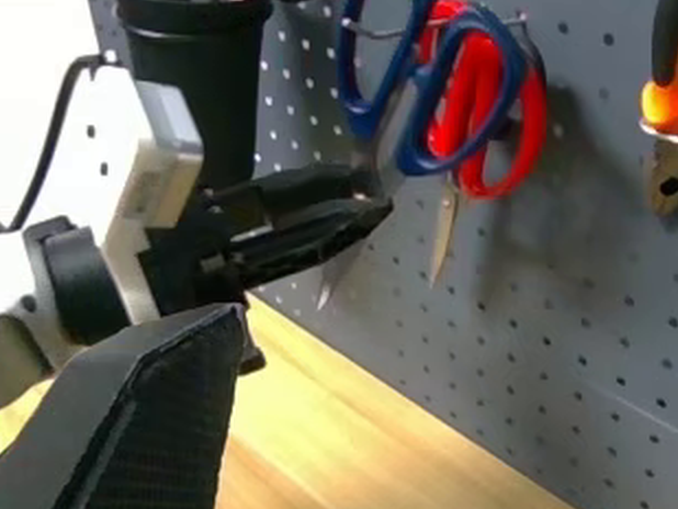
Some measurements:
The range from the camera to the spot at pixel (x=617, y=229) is 39.6 centimetres.
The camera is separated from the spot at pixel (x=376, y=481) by 52.9 centimetres.
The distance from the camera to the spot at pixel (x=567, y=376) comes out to 48.0 centimetres.
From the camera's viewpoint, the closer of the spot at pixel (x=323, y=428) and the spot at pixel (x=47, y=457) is the spot at pixel (x=47, y=457).
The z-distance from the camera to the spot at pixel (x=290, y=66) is 55.3 centimetres.
